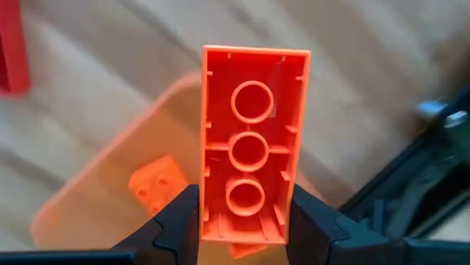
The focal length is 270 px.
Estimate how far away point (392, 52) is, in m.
0.185
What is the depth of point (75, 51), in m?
0.163
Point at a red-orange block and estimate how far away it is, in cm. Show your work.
Location: (244, 148)
Opposite edges: (248, 244), (257, 48)
Apparent span = sqrt((257 - 248)^2 + (244 - 48)^2) = 196 px
Actual span: about 6.1 cm
Distance = focal length * actual span / apparent span = 270 * 6.1 / 196 = 8.4 cm
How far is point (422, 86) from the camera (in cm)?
19.7
